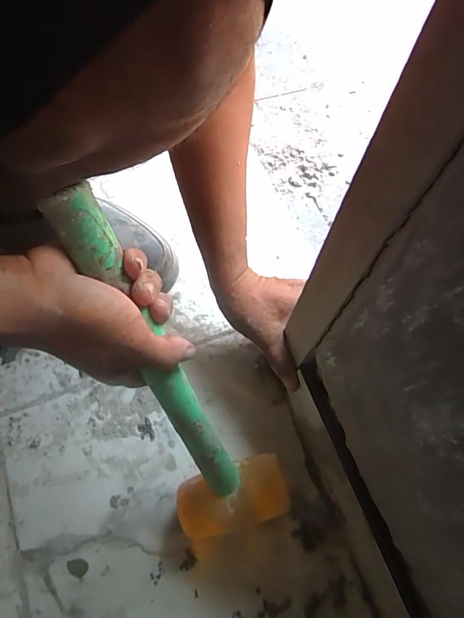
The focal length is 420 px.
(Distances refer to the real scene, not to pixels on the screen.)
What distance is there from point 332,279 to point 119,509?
0.306 m

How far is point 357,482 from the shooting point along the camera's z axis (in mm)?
331

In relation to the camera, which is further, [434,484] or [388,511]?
[388,511]

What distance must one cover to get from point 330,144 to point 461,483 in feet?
1.993

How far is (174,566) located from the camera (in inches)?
15.32

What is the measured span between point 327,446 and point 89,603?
0.254m

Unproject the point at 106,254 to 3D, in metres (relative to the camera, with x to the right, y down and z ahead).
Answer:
(-0.075, -0.032, 0.251)

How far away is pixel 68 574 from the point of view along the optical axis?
0.381m

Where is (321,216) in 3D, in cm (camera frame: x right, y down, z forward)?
(13.3, -13.9, 63.0)

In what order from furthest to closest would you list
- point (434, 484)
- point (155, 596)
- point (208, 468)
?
point (155, 596), point (208, 468), point (434, 484)

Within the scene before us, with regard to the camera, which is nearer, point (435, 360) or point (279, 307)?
point (435, 360)

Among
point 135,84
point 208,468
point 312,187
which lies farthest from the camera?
point 312,187

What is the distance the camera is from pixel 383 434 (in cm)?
25.7

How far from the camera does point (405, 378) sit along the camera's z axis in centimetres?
21.8

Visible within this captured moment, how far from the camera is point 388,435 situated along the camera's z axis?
253mm

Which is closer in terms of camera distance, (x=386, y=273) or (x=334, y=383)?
(x=386, y=273)

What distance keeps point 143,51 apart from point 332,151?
57.3 centimetres

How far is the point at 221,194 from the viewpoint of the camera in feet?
1.264

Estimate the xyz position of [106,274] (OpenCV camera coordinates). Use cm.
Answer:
(-7.6, -2.1, 25.4)

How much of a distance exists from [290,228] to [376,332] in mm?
409

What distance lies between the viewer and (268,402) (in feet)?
1.494

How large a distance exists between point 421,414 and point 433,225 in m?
0.100

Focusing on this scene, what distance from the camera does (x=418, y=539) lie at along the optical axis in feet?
0.840
